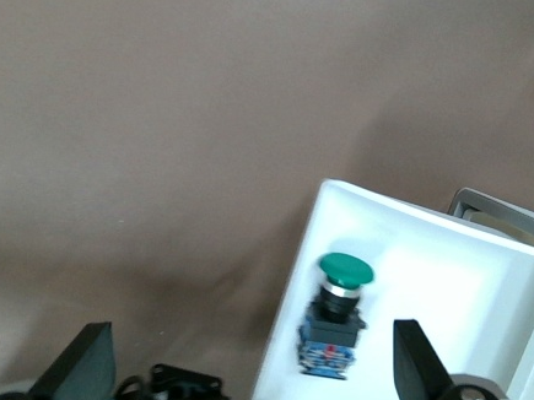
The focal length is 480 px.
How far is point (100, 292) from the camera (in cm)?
42.5
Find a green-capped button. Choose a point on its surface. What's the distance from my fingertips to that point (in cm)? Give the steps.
Where the fingertips would meet: at (252, 329), depth: about 16.4 cm
Green-capped button: at (345, 270), depth: about 30.9 cm
Ahead = object depth - fingertip depth = 30.9 - 16.4 = 14.5 cm
Right of the fingertips: about 5.1 cm
Down from the fingertips: about 1.4 cm
Straight-line distance = sqrt(ahead^2 + right^2 + down^2) = sqrt(14.5^2 + 5.1^2 + 1.4^2) = 15.4 cm
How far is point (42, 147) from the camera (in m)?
0.401
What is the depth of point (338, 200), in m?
0.314
